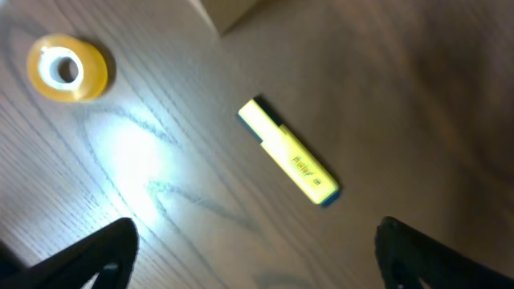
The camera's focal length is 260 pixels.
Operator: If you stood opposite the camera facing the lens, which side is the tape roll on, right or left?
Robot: right
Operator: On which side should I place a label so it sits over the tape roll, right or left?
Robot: left
